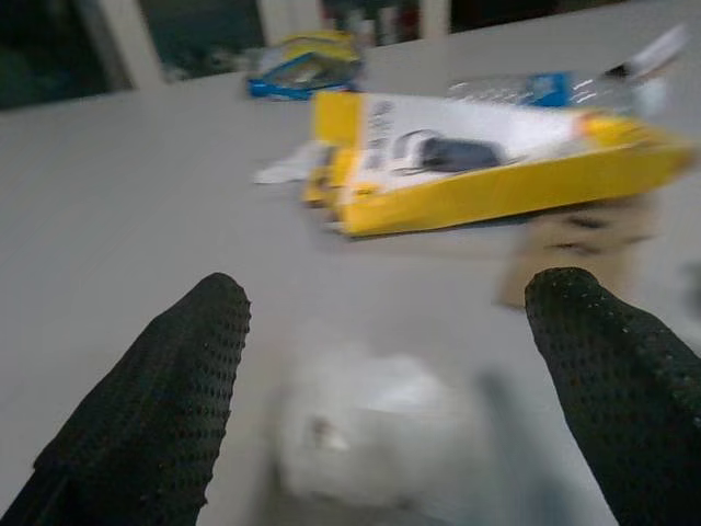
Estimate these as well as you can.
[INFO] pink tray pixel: Pink tray not found
[INFO] the crumpled white wad seen at [372, 439] depth (from camera): 154 millimeters
